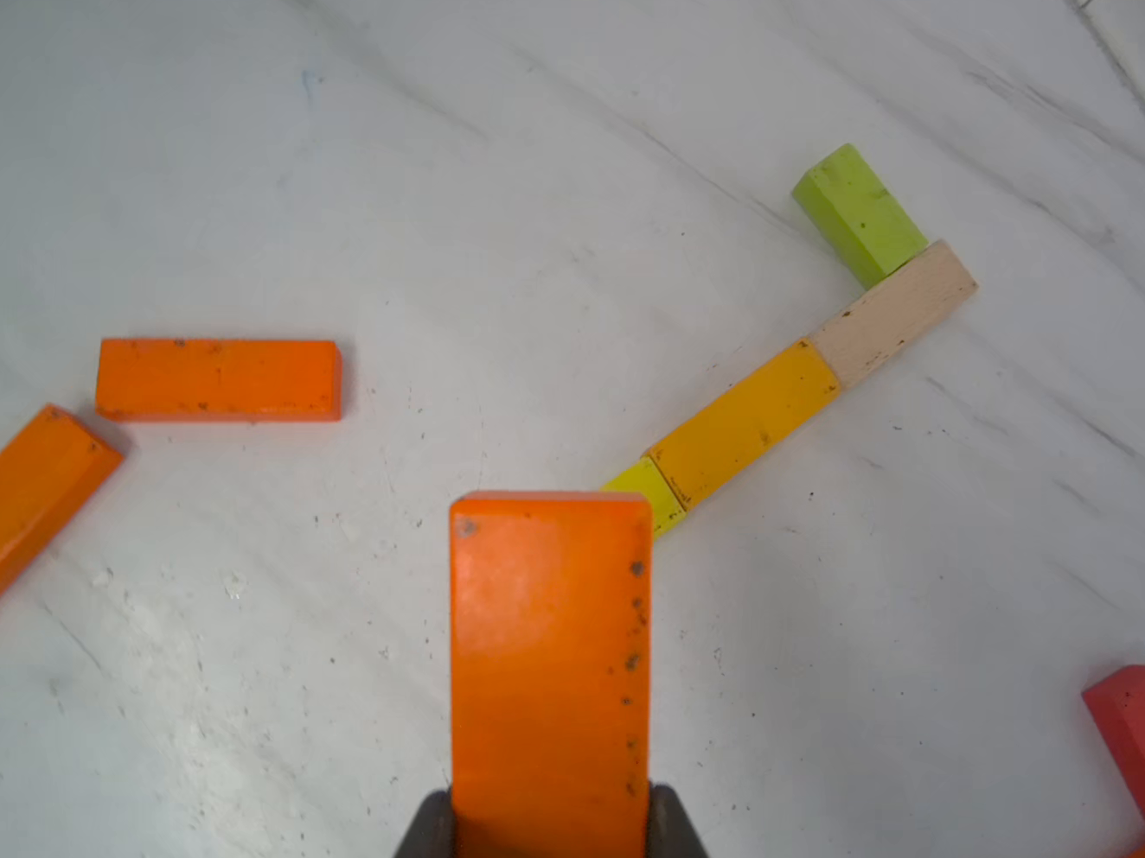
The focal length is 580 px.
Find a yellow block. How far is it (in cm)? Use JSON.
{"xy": [775, 399], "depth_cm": 25.0}
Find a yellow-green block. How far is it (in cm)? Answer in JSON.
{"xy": [844, 198], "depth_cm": 27.2}
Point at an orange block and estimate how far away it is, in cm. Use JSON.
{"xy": [14, 507], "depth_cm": 21.1}
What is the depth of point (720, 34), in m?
0.300
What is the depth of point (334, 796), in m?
0.218
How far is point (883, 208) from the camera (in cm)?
27.3
